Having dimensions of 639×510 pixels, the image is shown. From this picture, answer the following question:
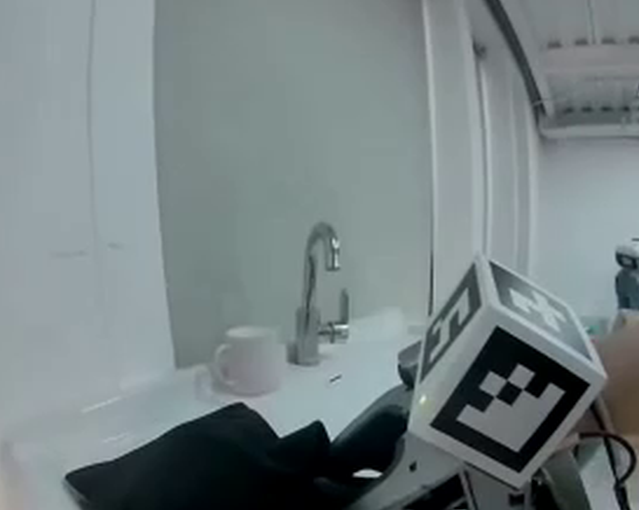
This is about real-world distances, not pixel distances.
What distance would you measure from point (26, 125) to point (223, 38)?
0.513m

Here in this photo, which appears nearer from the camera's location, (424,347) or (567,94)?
(424,347)

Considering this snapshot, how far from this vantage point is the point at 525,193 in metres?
2.997

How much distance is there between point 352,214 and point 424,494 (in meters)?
0.994

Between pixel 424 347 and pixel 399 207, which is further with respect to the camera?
pixel 399 207

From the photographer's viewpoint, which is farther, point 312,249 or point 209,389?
point 312,249

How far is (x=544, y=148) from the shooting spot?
3.825 m

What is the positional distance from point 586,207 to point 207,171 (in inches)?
168.40

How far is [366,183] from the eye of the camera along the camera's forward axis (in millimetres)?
1195

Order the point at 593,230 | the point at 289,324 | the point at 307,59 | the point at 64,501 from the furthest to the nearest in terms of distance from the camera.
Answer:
the point at 593,230
the point at 307,59
the point at 289,324
the point at 64,501

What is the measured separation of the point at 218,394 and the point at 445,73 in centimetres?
190.9

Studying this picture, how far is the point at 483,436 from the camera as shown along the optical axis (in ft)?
0.414

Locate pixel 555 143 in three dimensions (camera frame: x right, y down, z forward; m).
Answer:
(2.638, -1.373, 3.783)

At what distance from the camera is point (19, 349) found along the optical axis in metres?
0.317

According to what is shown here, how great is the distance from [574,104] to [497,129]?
2.274 metres

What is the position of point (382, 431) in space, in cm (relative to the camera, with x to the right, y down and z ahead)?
(4.7, 12.1, 22.4)

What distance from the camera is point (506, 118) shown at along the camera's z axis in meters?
2.574

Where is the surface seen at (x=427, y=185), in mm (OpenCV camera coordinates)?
(494, -329, 1674)

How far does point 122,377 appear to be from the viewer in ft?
1.351

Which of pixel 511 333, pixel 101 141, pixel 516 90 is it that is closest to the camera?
pixel 511 333

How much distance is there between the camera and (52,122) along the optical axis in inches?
14.76

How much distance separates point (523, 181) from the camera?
2.990 meters

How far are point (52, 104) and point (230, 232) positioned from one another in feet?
1.352
